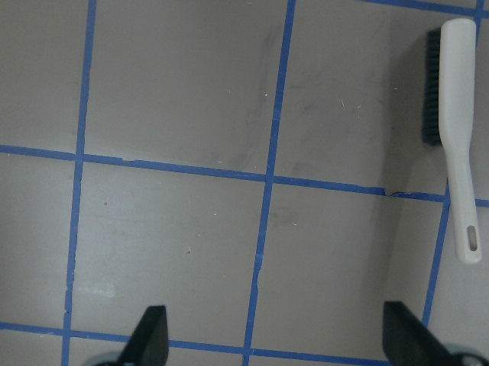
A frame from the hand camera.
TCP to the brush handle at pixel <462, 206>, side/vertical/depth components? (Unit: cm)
I'd say 22.6 centimeters right, 0.9 centimeters up and 23.6 centimeters forward.
